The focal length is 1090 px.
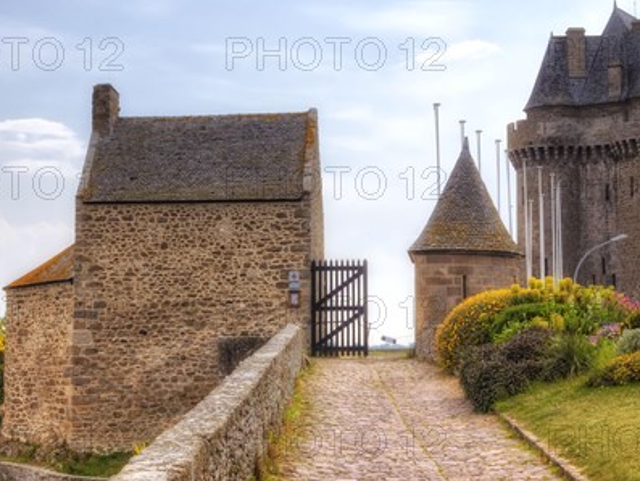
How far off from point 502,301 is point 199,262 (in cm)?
854

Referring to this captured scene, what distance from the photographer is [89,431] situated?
87.9 feet

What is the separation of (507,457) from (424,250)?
13275mm

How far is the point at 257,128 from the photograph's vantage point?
95.6 ft

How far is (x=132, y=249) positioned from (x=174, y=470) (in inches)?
818

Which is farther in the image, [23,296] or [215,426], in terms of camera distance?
[23,296]

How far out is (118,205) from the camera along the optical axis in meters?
27.3

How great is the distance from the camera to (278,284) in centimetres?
2629

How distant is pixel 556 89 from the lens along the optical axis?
187 ft

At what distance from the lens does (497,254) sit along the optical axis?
85.9ft

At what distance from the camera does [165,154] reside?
2855 centimetres

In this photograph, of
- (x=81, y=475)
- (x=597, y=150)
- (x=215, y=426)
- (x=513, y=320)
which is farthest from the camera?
(x=597, y=150)

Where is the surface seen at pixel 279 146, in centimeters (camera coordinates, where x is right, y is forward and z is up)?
(-104, 2833, 244)

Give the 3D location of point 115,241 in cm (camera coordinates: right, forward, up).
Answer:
(-502, 2719, -2)

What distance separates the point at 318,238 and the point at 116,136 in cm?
606

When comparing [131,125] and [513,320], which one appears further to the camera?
[131,125]

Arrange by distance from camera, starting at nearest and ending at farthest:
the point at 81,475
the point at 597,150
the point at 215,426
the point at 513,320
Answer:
1. the point at 215,426
2. the point at 513,320
3. the point at 81,475
4. the point at 597,150

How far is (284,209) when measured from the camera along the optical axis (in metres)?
26.4

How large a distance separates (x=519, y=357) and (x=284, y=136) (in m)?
12.4

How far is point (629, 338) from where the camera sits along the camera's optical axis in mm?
17491

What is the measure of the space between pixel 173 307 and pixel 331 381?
7749mm

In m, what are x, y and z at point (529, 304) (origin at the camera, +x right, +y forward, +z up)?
(4.01, 20.72, -1.22)

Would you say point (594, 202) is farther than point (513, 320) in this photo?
Yes
